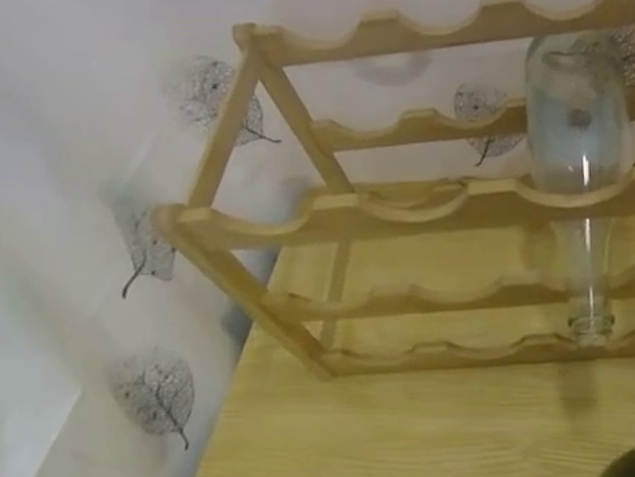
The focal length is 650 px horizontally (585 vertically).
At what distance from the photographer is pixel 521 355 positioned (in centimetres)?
53.2

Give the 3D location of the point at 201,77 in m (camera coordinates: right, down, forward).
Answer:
(-0.096, -0.158, 0.686)

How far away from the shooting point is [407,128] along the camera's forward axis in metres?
0.628

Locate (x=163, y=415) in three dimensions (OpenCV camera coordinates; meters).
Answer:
(-0.130, 0.172, 0.619)

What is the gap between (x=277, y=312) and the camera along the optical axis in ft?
1.746

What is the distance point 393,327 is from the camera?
2.173 ft

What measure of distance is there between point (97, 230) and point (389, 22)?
0.284 metres

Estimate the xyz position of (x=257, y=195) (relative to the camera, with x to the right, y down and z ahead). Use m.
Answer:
(-0.058, -0.049, 0.770)

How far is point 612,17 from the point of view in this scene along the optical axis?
48.2cm

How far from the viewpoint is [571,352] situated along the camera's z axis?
20.44 inches

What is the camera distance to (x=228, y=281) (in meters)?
0.518

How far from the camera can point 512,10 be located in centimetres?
50.8

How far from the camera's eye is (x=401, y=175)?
3.166ft
